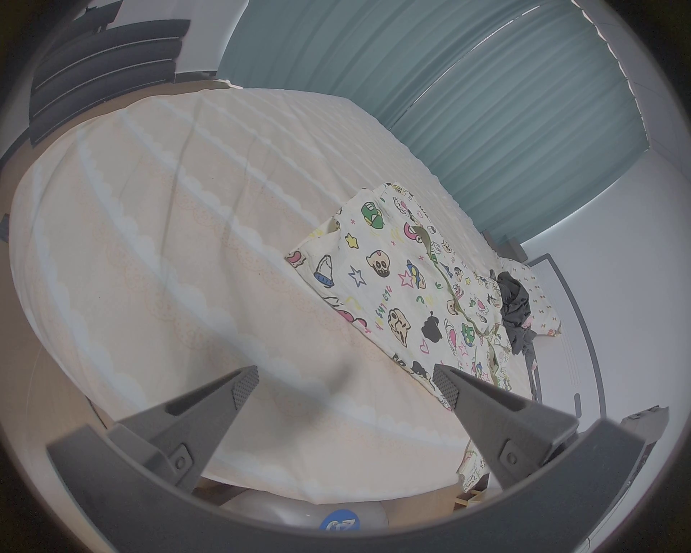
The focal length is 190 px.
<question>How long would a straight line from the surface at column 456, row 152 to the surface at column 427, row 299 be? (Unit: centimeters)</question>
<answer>148.6 centimeters.</answer>
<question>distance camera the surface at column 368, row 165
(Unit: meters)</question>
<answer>0.429 meters.</answer>
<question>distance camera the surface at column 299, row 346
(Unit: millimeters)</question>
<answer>141 millimeters.</answer>
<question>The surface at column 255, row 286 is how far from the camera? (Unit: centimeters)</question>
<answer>14.2 centimeters.</answer>
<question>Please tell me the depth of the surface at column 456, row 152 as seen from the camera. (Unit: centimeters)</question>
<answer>113.3 centimeters.</answer>
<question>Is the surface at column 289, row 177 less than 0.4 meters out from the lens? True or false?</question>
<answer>True.</answer>
